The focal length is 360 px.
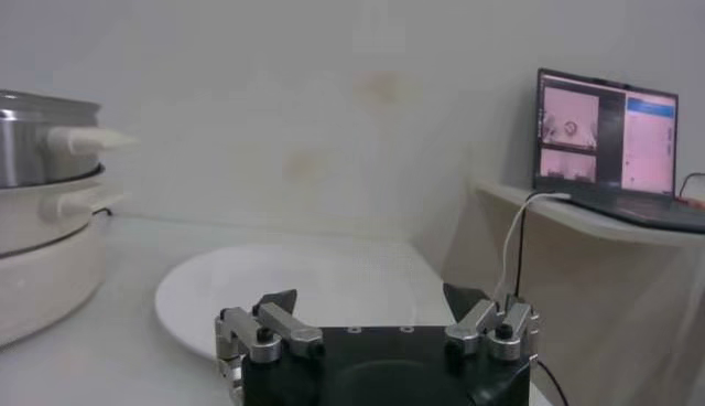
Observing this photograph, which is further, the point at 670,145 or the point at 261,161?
the point at 670,145

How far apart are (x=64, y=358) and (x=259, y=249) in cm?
27.9

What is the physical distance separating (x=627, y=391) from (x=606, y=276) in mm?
366

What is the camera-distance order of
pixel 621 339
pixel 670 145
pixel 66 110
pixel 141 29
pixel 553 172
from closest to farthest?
pixel 66 110 → pixel 141 29 → pixel 553 172 → pixel 670 145 → pixel 621 339

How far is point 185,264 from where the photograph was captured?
0.484 m

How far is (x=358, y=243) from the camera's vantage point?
2.511ft

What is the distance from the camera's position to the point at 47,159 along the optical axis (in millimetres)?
328

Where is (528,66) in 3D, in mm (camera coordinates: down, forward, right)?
(-320, 808, 388)

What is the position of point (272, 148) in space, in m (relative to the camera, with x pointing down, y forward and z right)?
(-0.125, 0.744, -0.169)

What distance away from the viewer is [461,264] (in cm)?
86.9

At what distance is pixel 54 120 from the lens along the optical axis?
0.333 meters

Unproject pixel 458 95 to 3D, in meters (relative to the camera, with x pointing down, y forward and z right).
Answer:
(-0.250, 0.792, 0.227)

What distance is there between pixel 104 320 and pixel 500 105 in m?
0.816

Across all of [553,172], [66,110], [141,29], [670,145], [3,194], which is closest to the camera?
[3,194]

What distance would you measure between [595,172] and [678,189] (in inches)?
12.51

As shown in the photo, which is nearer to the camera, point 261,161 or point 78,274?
point 78,274

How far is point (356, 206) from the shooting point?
2.618 ft

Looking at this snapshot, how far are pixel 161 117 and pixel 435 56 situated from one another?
57.0cm

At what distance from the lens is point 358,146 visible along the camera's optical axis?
775 millimetres

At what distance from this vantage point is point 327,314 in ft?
1.496

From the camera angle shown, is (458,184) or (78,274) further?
(458,184)

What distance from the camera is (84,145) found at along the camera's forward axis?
331 mm

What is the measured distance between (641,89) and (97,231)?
1.086m
